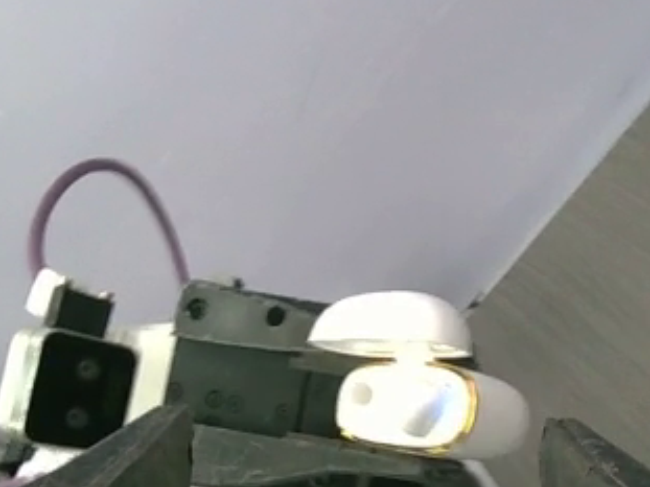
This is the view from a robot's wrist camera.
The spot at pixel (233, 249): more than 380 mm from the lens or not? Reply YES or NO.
YES.
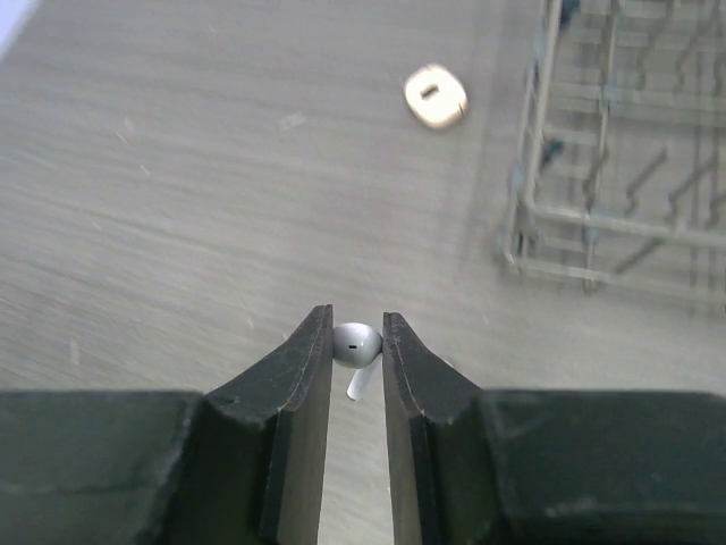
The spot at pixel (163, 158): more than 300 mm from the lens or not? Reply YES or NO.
YES.
